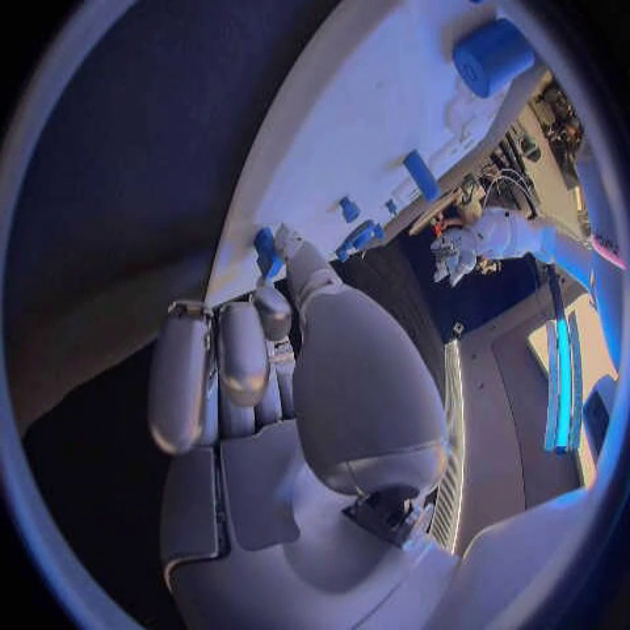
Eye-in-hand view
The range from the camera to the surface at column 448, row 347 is two thousand two hundred sixty-six millimetres.
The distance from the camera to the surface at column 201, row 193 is seventy-one millimetres.
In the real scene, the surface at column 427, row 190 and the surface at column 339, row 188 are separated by seventy-eight millimetres, point to point.
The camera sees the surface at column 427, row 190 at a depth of one hundred fourteen millimetres.
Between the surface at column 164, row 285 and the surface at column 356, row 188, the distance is one hundred fifty-nine millimetres.
